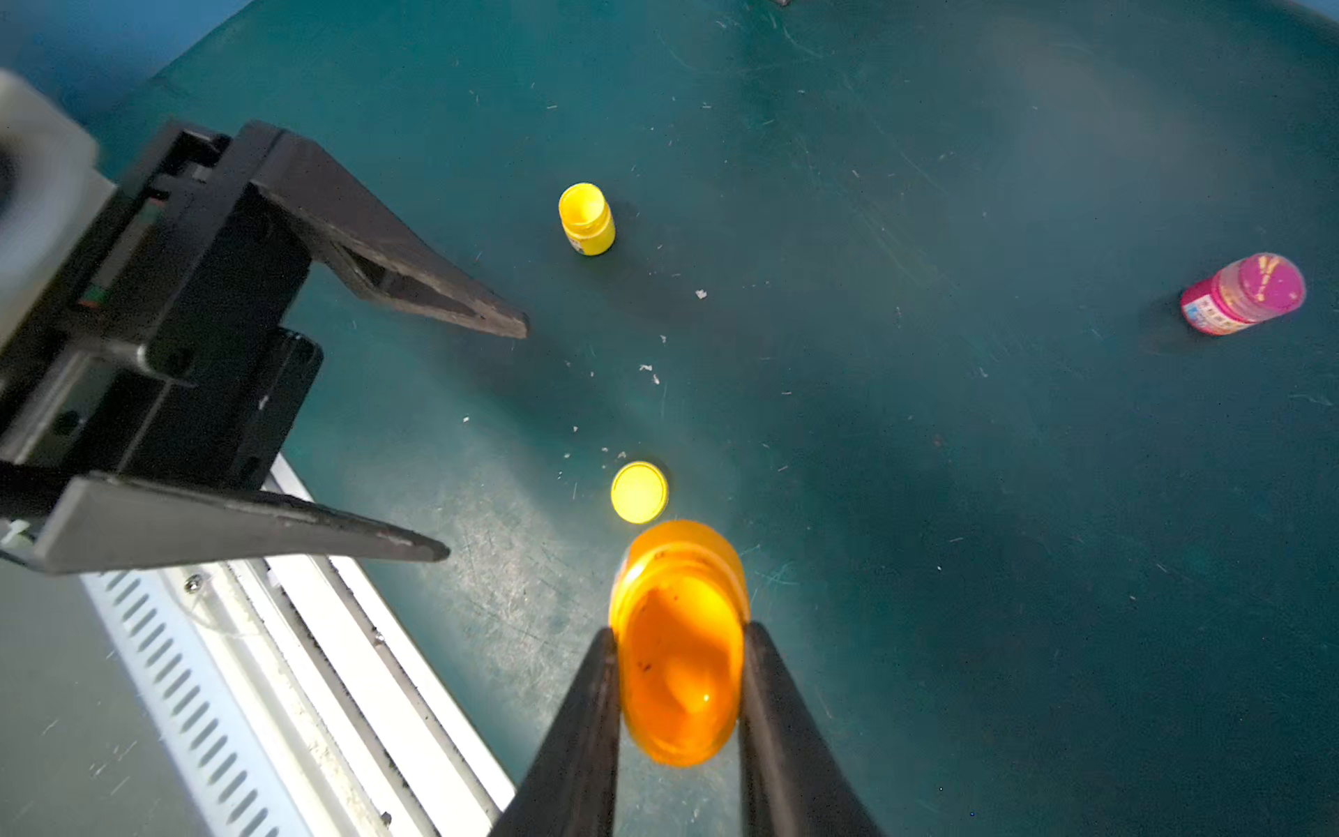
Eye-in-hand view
Someone ordered these by distance from the lens, farthest first: the yellow lid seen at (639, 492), then the yellow jar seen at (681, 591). Is that correct or wrong?
Correct.
Towing the yellow jar and the yellow lid away from the lens together, is the yellow jar the trailing one?
Yes.
